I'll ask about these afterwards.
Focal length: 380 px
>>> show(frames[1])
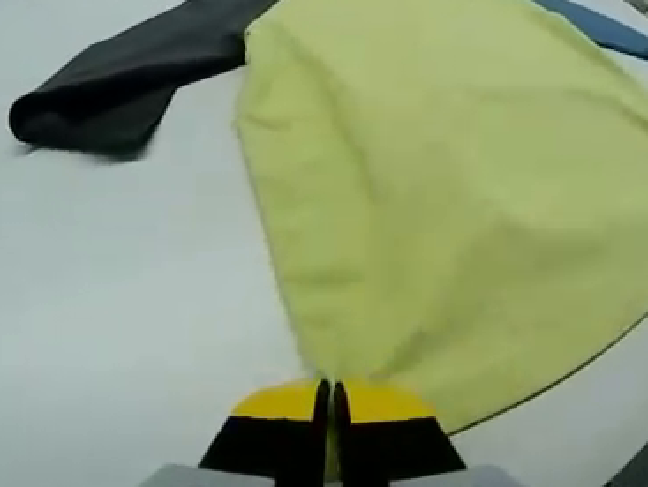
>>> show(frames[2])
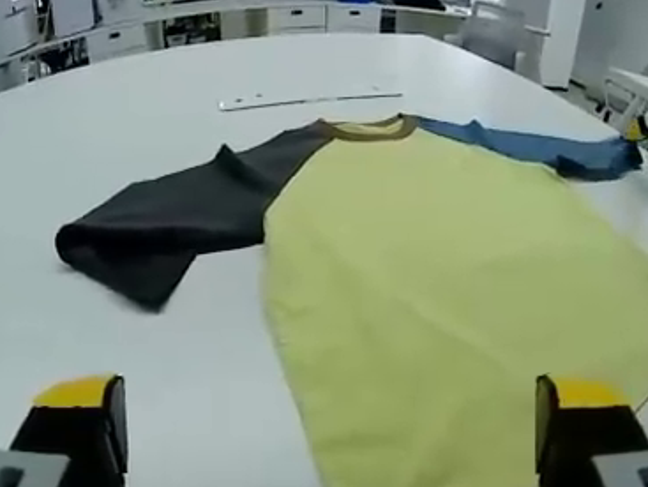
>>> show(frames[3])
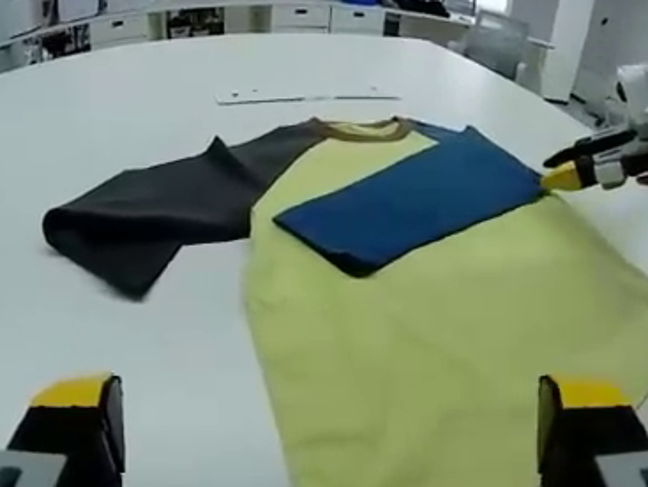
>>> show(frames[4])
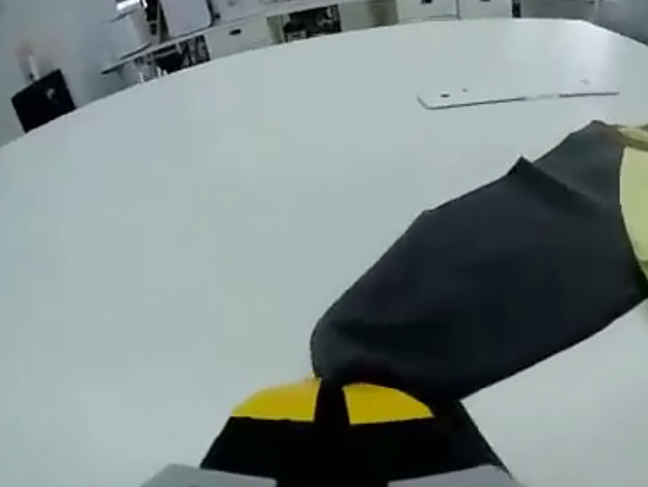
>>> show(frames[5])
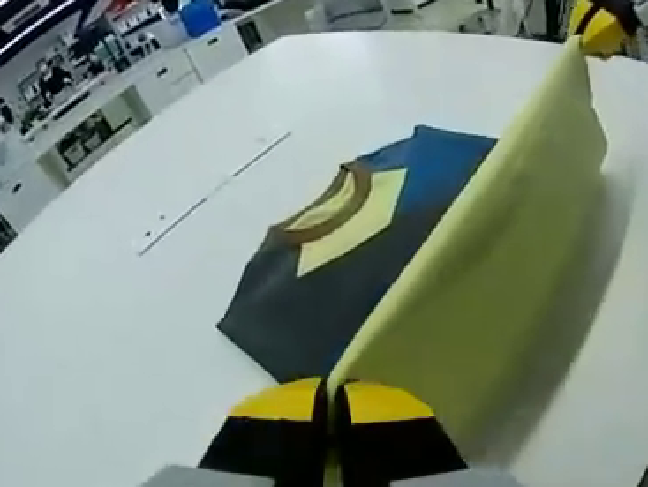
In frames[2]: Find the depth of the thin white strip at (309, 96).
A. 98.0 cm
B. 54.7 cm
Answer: B
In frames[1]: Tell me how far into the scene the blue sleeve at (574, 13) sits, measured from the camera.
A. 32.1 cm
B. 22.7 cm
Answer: A
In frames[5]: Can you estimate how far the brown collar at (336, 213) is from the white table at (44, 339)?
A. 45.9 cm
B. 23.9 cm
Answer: A
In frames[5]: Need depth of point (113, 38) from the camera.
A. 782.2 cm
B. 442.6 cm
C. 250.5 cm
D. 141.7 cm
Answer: B
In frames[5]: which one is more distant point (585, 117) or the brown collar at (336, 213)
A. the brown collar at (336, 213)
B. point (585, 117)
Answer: A
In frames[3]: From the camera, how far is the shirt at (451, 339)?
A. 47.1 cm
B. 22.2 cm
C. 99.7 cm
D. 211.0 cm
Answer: B
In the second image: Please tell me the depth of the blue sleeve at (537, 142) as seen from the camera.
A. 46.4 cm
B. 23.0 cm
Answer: A
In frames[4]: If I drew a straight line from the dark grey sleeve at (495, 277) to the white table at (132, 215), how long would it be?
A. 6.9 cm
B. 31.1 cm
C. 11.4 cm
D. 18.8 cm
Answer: B
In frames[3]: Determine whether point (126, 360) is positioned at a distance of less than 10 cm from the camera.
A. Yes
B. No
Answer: B
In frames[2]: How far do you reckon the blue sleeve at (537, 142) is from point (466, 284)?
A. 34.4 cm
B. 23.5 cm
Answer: A
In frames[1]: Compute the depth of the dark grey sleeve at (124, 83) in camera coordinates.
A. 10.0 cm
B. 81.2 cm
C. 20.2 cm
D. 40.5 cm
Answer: C
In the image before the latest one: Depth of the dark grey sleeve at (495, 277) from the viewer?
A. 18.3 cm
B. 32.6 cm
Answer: A
